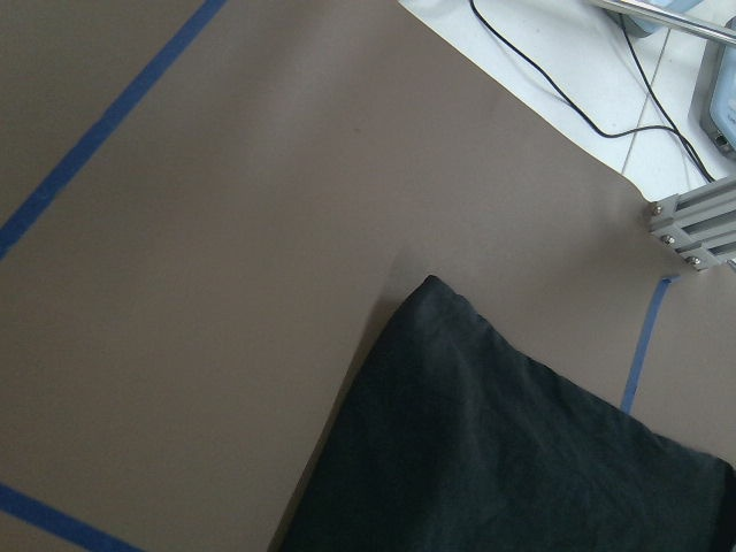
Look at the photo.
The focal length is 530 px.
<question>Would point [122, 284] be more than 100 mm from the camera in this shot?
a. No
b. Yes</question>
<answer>b</answer>
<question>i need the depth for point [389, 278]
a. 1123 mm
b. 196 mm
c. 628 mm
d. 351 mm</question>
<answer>d</answer>
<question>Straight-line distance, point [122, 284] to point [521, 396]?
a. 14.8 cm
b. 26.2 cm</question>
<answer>b</answer>
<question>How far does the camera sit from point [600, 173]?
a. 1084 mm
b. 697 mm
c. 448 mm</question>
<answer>c</answer>
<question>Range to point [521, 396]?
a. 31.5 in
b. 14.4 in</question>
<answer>b</answer>
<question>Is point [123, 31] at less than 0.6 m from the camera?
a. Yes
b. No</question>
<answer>a</answer>
